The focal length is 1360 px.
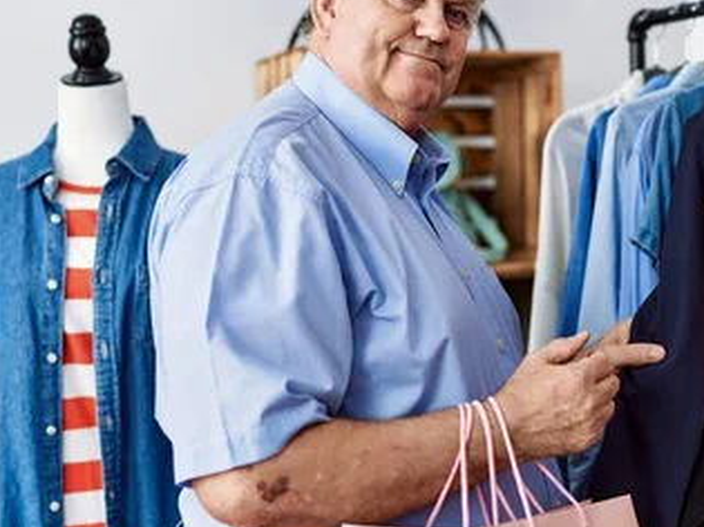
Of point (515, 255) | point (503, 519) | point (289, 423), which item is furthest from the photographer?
point (515, 255)

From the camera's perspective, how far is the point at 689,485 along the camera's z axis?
5.85ft

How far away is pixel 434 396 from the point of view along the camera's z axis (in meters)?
1.33

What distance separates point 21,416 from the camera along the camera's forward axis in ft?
6.26

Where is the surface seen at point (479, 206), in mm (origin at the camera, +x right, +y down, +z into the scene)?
(301, -135, 3200)

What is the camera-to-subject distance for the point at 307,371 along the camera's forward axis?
48.8 inches

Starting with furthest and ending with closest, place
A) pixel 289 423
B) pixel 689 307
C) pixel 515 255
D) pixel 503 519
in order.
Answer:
pixel 515 255 > pixel 689 307 > pixel 503 519 > pixel 289 423

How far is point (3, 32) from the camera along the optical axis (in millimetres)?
2867

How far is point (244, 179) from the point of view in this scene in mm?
1285

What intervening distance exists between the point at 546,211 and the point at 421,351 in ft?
3.50

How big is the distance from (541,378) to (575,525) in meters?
0.15

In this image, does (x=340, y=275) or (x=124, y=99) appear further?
(x=124, y=99)

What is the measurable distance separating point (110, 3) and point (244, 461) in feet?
6.36

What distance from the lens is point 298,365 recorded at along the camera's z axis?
4.07 feet

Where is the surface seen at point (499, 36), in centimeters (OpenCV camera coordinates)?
(35, -53, 318)

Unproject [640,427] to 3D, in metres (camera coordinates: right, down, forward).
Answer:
(0.39, 0.22, 1.83)

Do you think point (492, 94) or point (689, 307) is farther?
point (492, 94)

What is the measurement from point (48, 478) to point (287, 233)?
31.8 inches

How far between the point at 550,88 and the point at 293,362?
6.29 feet

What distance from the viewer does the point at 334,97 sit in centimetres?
145

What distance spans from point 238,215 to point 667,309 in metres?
0.75

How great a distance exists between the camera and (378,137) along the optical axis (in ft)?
4.71

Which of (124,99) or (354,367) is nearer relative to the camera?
(354,367)
